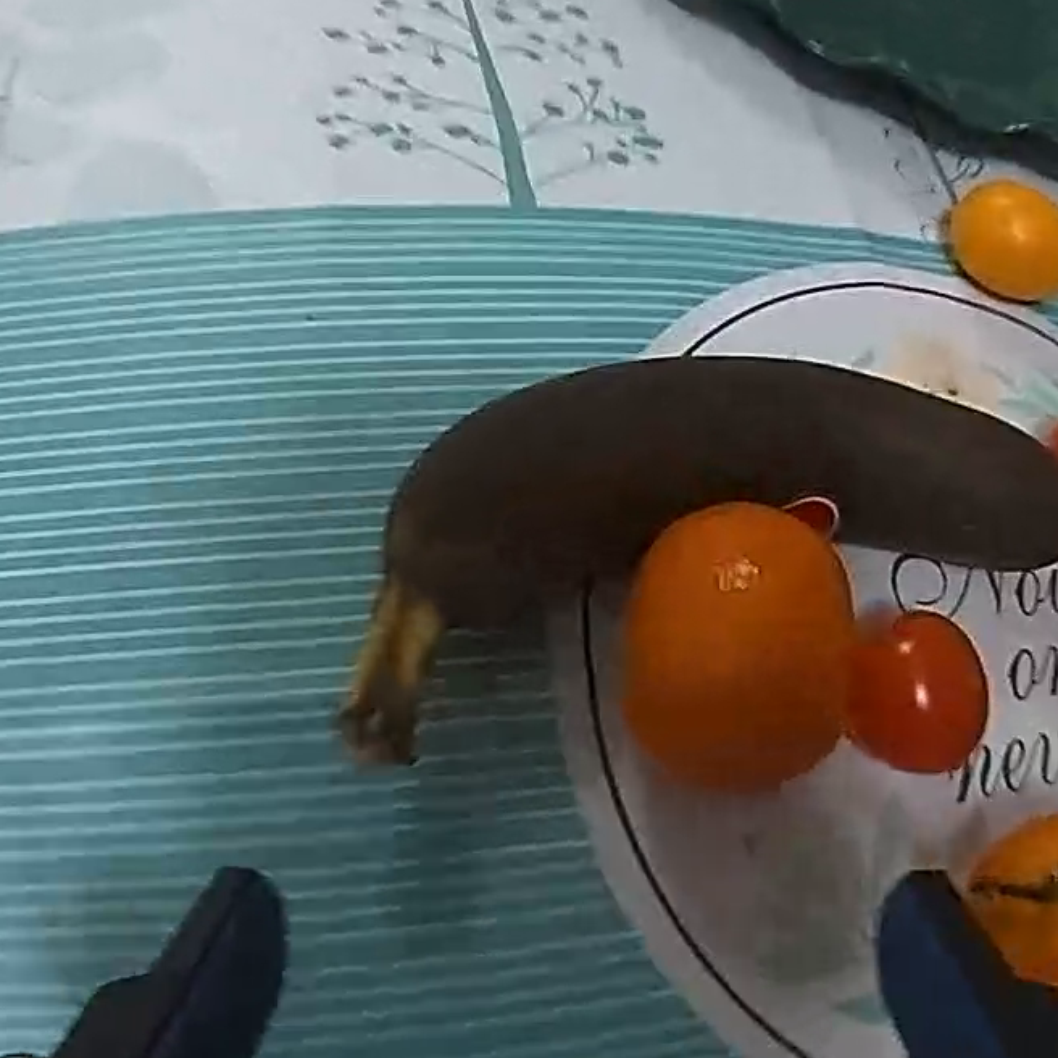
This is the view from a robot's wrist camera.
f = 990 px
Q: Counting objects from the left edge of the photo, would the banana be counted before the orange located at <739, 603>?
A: yes
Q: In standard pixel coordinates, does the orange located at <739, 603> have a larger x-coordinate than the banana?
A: yes
